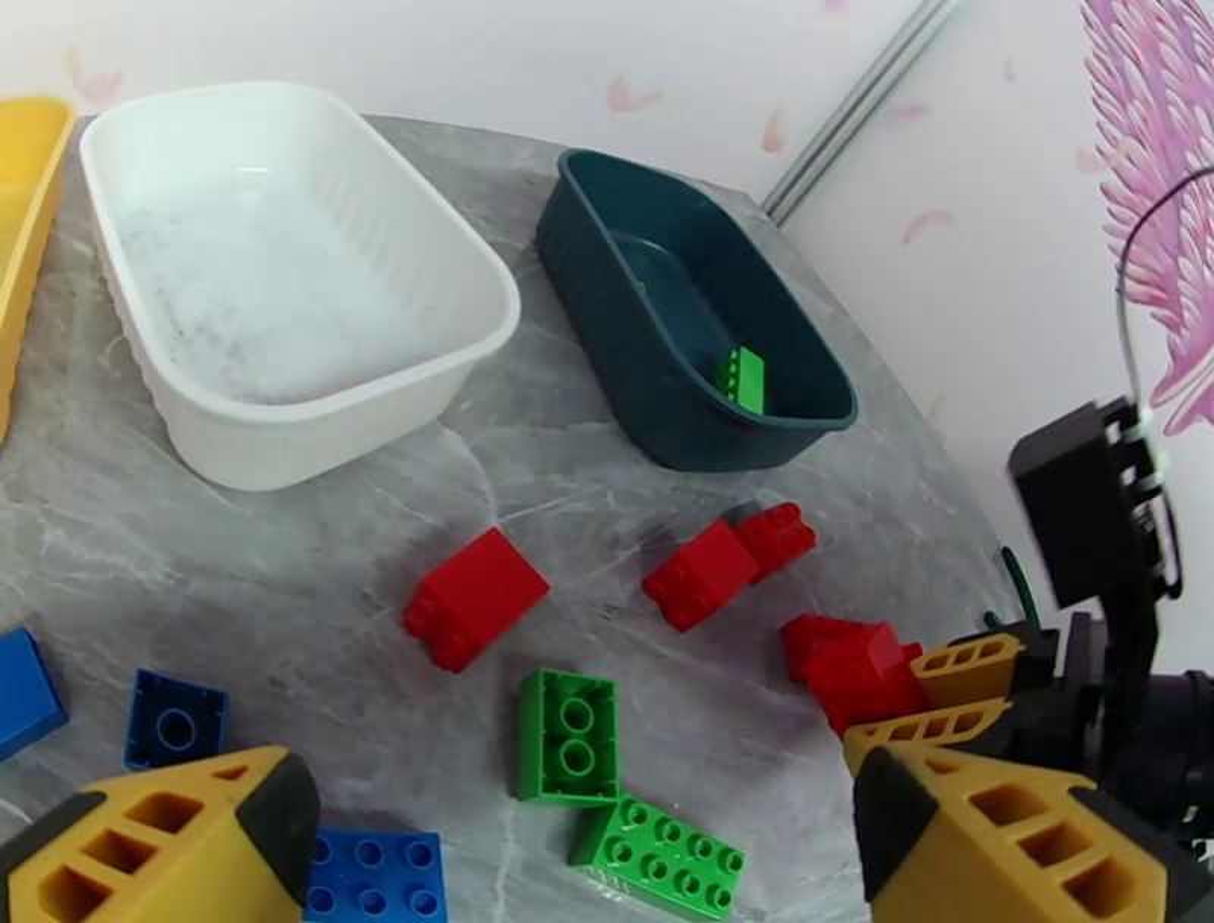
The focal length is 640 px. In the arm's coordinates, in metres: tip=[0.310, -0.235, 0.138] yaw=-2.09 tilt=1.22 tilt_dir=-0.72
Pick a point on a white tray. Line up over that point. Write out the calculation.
White tray: at (310, 302)
Spot straight below the gripper: (423, 840)
Error right in the image ≈ -0.092 m
Error up in the image ≈ 0.231 m
Image right, in the arm's axes = (cos(yaw), sin(yaw)) = (cos(-2.09), sin(-2.09)) = (-0.496, -0.868)
Image up, in the arm's axes = (-sin(yaw), cos(yaw)) = (0.868, -0.496)
Move = error right * image right + error up * image up = -0.092 * (-0.496, -0.868) + 0.231 * (0.868, -0.496) = (0.246, -0.035) m
New position = tip + move = (0.310, -0.235) + (0.246, -0.035) = (0.556, -0.270) m
Length of the move = sqrt(0.246^2 + (-0.035)^2) = 0.248 m
Already lined up (within 0.02 m)? 0.248 >= 0.02, so no
